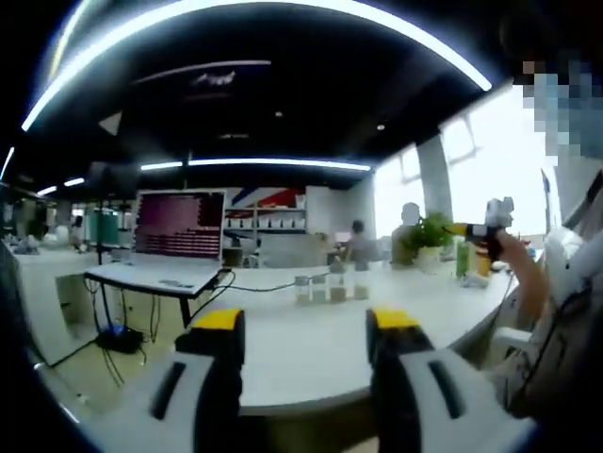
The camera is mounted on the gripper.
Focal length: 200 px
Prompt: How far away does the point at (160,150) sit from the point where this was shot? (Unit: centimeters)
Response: 302.8 cm.

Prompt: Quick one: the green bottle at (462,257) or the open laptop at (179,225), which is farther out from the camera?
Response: The green bottle.

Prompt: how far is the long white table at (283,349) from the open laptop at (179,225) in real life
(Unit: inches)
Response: 18.9 in.

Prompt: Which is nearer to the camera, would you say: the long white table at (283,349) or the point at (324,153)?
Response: The long white table at (283,349).

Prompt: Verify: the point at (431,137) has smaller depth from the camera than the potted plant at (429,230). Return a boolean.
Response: False

